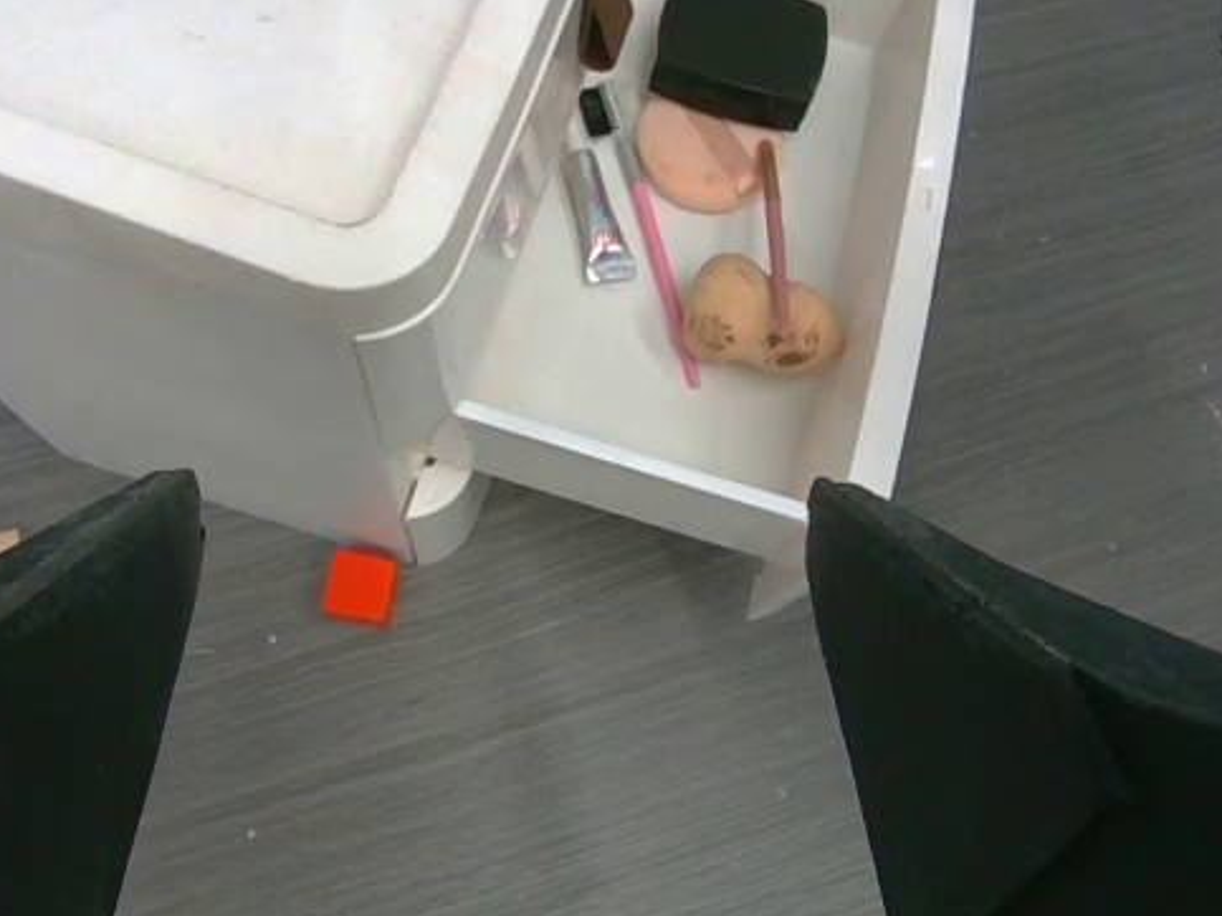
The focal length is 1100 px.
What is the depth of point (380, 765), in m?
0.424
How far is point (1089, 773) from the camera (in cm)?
7.6
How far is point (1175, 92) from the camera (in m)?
0.561
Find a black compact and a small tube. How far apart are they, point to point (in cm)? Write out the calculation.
Black compact: pixel (737, 56), depth ≈ 42.0 cm
Small tube: pixel (603, 256), depth ≈ 41.2 cm
Offset in the image plane ≈ 9.4 cm
Depth offset = 42.0 - 41.2 = 0.8 cm
Straight-line distance = sqrt(offset in the image plane^2 + depth offset^2) = sqrt(9.4^2 + 0.8^2) = 9.4 cm
